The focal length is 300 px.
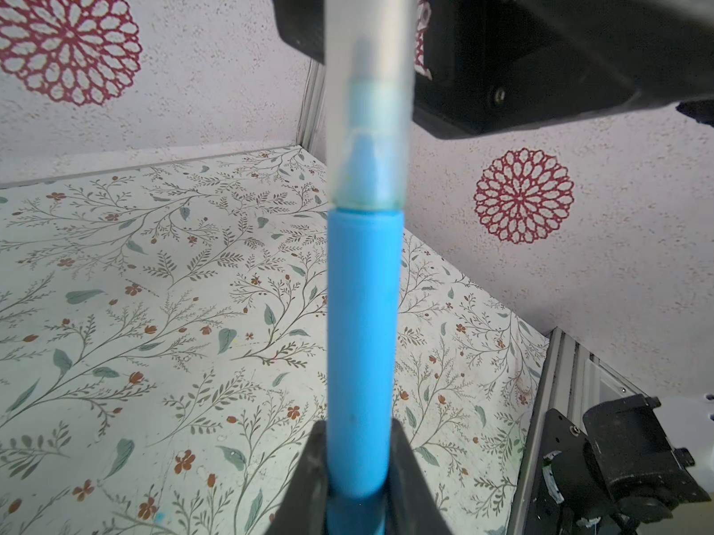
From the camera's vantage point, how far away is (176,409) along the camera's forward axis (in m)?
0.30

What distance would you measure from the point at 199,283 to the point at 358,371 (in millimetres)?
399

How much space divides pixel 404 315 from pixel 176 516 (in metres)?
0.35

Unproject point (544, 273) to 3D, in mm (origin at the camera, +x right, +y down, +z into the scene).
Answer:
(369, 12, 586)

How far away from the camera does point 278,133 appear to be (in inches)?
29.98

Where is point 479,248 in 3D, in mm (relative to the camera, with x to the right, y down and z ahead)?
(265, -38, 647)

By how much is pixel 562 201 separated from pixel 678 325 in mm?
262

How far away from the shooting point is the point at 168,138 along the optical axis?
0.57 metres

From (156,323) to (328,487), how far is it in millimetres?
356

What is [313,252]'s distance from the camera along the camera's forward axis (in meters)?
0.52

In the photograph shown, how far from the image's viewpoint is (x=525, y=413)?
437 mm

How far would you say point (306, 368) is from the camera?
371mm

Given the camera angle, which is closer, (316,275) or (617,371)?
(316,275)

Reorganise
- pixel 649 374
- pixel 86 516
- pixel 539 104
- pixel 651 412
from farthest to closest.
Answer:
1. pixel 649 374
2. pixel 651 412
3. pixel 86 516
4. pixel 539 104

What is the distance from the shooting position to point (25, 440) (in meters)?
0.25

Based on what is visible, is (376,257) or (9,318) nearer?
(376,257)

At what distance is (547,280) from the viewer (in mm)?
587

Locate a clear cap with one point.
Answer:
[371,116]
